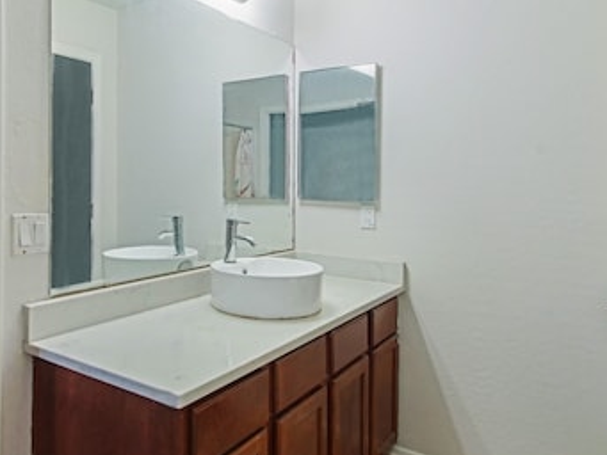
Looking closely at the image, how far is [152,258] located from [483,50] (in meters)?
1.57

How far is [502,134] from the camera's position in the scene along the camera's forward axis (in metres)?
2.12

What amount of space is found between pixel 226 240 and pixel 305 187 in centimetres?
60

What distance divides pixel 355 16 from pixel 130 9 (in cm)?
114

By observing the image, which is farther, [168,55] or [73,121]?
[168,55]

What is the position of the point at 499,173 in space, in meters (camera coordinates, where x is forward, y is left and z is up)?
(2.14, -0.77, 0.23)

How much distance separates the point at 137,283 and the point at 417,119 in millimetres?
1392

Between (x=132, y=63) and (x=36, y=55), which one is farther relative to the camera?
(x=132, y=63)

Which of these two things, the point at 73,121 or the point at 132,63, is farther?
the point at 132,63

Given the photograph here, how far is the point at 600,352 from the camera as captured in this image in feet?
6.76

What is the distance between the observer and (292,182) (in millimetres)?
2559

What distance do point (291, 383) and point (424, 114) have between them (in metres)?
1.33

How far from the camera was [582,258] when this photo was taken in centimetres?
205

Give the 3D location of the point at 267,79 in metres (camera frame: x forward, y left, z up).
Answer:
(2.39, 0.18, 0.74)

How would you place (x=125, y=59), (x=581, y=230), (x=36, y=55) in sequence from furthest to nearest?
1. (x=581, y=230)
2. (x=125, y=59)
3. (x=36, y=55)

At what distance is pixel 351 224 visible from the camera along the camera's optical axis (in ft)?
8.01

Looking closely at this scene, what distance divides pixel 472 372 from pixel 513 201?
73 cm

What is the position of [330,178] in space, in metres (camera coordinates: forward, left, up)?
(2.46, -0.11, 0.25)

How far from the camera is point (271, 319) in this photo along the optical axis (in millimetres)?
1652

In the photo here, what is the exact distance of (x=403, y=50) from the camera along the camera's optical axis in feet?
7.39

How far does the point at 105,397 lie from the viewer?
117 cm

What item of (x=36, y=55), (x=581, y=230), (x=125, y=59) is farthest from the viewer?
(x=581, y=230)

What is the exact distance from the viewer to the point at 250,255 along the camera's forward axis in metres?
2.33
